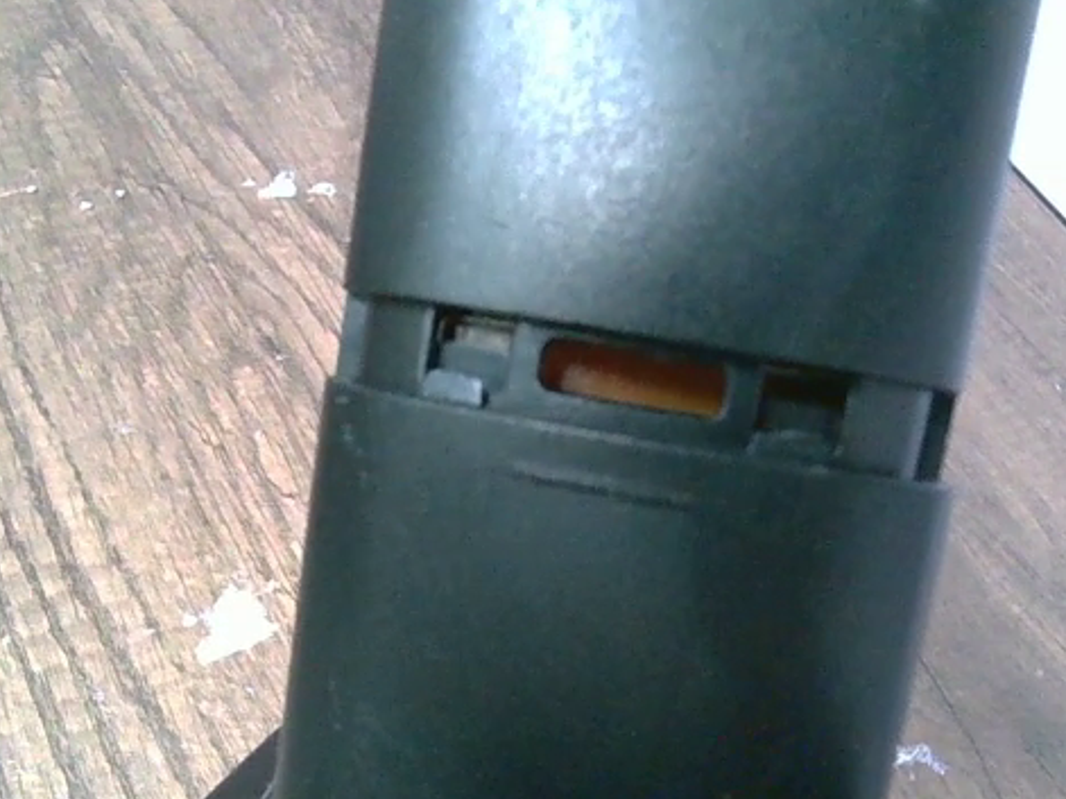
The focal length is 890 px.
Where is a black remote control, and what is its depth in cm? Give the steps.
Position in the image: (646, 490)
Edges: (321, 418), (944, 519)
Size in the image = sqrt((944 - 321)**2 + (519 - 418)**2) = 631 px
Physical size ~ 4.3 cm
Depth = focal length * physical size / size in the image = 890 * 4.3 / 631 = 6.1 cm
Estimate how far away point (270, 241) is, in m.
0.30
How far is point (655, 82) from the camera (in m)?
0.05
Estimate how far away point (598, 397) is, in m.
0.06
